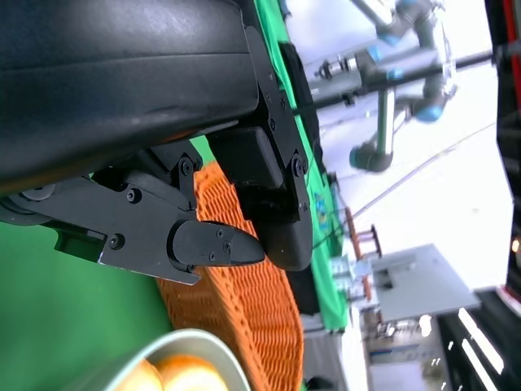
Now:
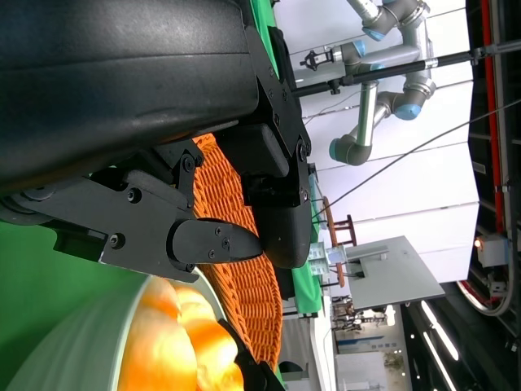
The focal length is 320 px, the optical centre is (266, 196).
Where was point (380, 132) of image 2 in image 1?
[401, 137]
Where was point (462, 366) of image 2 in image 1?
[509, 377]
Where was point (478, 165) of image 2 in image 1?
[510, 161]
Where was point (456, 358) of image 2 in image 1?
[500, 369]
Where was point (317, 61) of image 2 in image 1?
[331, 70]
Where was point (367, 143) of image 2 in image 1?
[388, 150]
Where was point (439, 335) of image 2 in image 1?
[478, 345]
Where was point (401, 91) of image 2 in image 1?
[421, 94]
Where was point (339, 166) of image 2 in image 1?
[360, 174]
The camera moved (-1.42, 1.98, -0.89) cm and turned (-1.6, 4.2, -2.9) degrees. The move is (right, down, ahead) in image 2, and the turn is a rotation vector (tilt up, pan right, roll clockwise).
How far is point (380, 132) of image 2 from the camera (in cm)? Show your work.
Match in image 1: (401, 137)
Lens distortion: small
With the camera's turn undone = (401, 137) rotated by (1.6, -4.2, 2.9) degrees = (378, 136)
Shift in y = 136 - 132 = 4 px, too small to triangulate
Depth ≈ 190.8 cm
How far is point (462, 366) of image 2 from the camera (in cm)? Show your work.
Match in image 1: (509, 377)
Lens distortion: small
With the camera's turn undone = (509, 377) rotated by (1.6, -4.2, 2.9) degrees = (462, 368)
Shift in y = 368 - 366 = 2 px, too small to triangulate
Depth ≈ 497.7 cm
